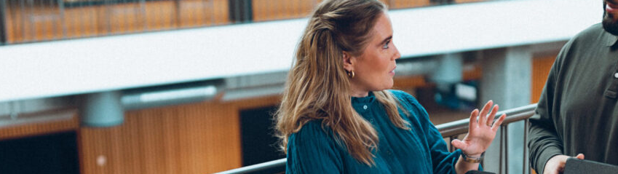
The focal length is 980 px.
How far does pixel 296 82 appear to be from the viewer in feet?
7.00

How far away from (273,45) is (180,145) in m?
4.68

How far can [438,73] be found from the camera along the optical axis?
12.6m

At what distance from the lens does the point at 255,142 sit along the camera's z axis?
15.7 meters

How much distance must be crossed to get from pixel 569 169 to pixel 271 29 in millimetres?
8819

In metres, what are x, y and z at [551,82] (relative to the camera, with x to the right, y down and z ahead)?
(0.62, -0.01, 2.49)

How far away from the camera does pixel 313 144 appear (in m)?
2.07

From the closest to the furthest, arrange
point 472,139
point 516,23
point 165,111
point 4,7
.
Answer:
point 472,139
point 4,7
point 516,23
point 165,111

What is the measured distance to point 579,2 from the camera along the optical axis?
12.4 metres

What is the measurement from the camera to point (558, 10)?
40.6ft

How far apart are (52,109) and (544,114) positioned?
37.8 feet

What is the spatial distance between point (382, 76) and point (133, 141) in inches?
512

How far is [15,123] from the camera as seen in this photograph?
13.3m

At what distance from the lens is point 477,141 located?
227 cm

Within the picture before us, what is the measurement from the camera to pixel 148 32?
34.0 ft

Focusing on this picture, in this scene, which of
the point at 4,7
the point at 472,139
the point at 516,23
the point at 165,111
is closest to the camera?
the point at 472,139

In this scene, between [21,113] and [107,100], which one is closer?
[107,100]

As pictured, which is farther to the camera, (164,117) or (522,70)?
(164,117)

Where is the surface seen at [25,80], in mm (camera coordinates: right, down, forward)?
(-2815, -67, 10014)

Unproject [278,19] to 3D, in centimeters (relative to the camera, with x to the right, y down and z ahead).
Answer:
(-34, -75, 1099)

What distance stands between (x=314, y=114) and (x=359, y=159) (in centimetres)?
14

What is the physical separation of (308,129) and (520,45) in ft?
35.7
